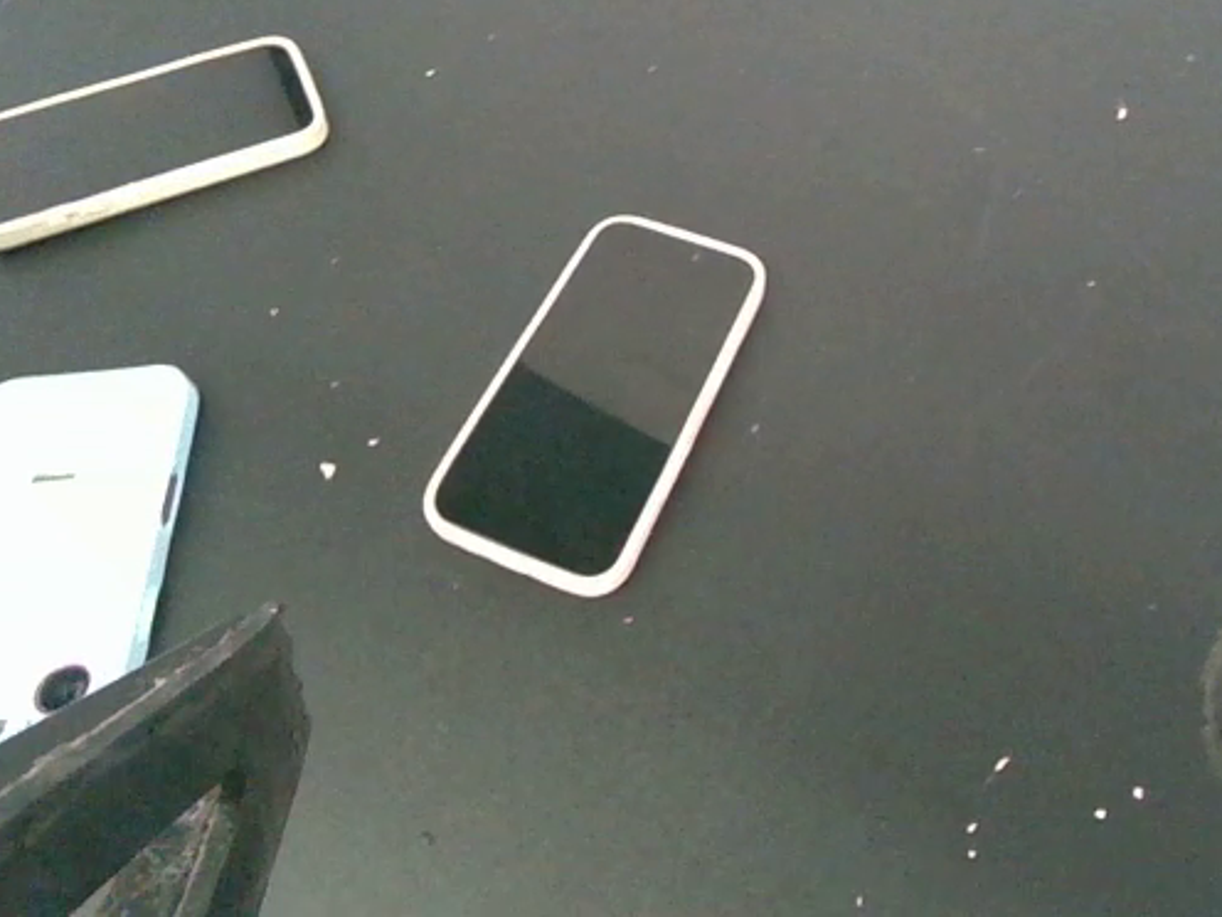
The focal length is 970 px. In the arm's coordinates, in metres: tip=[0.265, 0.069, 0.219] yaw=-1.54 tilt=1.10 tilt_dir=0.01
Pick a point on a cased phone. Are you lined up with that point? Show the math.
Cased phone: pixel (65, 474)
Going straight down, the gripper lands at: (712, 908)
Gap right in the picture ~ -0.232 m
Gap up in the picture ~ 0.127 m
Picture right, in the arm's axes = (cos(yaw), sin(yaw)) = (cos(-1.54), sin(-1.54)) = (0.031, -1.000)
Picture up, in the arm's axes = (-sin(yaw), cos(yaw)) = (1.000, 0.031)
Move = gap right * picture right + gap up * picture up = -0.232 * (0.031, -1.000) + 0.127 * (1.000, 0.031) = (0.120, 0.236) m
Goal = tip + move = (0.265, 0.069) + (0.120, 0.236) = (0.385, 0.305) m
Length of the move = sqrt(0.120**2 + 0.236**2) = 0.265 m
Lined up (within 0.02 m)? 0.265 >= 0.02, so no
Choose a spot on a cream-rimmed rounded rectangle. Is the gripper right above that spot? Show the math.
Cream-rimmed rounded rectangle: pixel (585, 585)
Going straight down, the gripper lands at: (712, 908)
Gap right in the picture ~ -0.043 m
Gap up in the picture ~ 0.088 m
Picture right, in the arm's axes = (cos(yaw), sin(yaw)) = (cos(-1.54), sin(-1.54)) = (0.031, -1.000)
Picture up, in the arm's axes = (-sin(yaw), cos(yaw)) = (1.000, 0.031)
Move = gap right * picture right + gap up * picture up = -0.043 * (0.031, -1.000) + 0.088 * (1.000, 0.031) = (0.087, 0.046) m
Goal = tip + move = (0.265, 0.069) + (0.087, 0.046) = (0.352, 0.115) m
Length of the move = sqrt(0.087**2 + 0.046**2) = 0.098 m
Lined up (within 0.02 m)? 0.098 >= 0.02, so no
